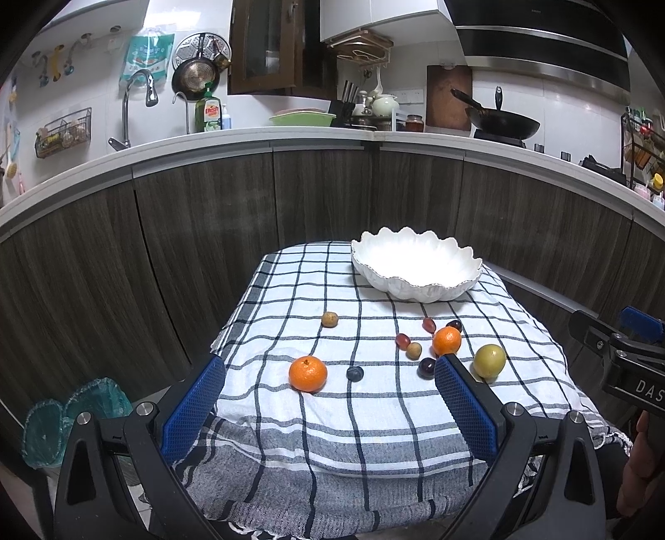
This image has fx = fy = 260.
3D dist the checkered cloth at [374, 416] to the spot at pixel [268, 180]	664 mm.
nearer of the spot at pixel [305, 247] and the checkered cloth at [374, 416]	The checkered cloth at [374, 416].
closer to camera (the spot at pixel [268, 180] vs the spot at pixel [365, 221])	The spot at pixel [268, 180].
closer: the spot at pixel [446, 300] or the spot at pixel [141, 131]	The spot at pixel [446, 300].
the spot at pixel [389, 353] distance to camera	355 mm.
the spot at pixel [532, 180] depth	515 mm.
3D dist the spot at pixel [305, 247] to the spot at pixel [365, 221]	450 mm.
